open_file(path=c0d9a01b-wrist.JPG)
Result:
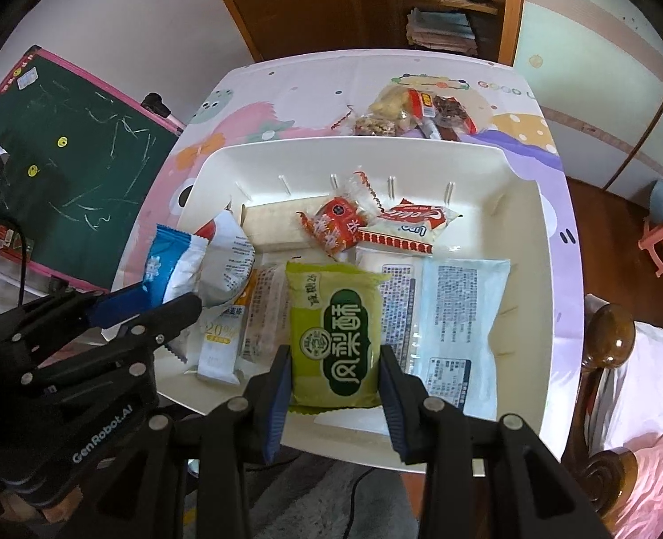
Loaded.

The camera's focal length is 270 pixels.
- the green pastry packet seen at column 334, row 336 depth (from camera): 4.4 inches.
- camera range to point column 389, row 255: 8.1 inches.
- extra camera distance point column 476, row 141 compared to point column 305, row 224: 1.8 inches.
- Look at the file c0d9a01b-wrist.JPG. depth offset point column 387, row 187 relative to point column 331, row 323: 6.0 inches.
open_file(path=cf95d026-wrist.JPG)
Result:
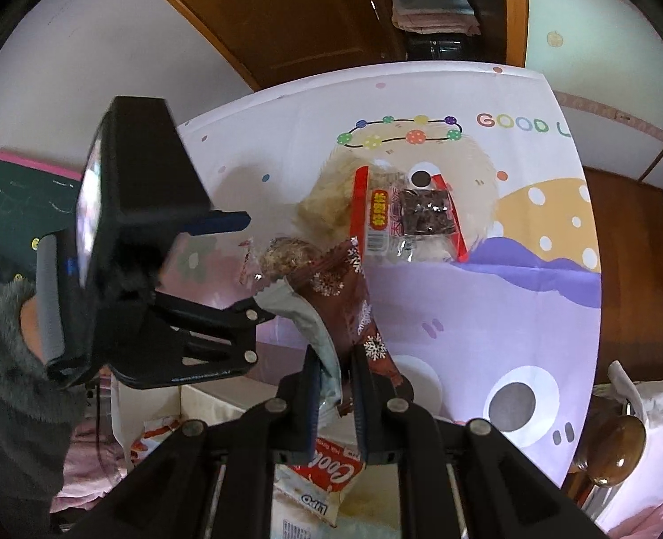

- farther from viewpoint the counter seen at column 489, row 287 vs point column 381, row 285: Point column 381, row 285.
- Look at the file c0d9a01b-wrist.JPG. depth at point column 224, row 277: 8.4 inches.
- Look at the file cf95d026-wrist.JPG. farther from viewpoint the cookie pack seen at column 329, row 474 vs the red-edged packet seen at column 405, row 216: The red-edged packet.
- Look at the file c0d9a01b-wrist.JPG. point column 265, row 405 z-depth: 3.0 inches.
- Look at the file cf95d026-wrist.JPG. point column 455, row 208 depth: 7.5 inches.
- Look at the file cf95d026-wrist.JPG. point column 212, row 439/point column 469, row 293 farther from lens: Point column 469, row 293.
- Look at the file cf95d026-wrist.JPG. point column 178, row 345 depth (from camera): 4.3 inches.
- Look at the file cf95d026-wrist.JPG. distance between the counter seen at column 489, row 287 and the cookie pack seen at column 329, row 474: 7.0 inches.
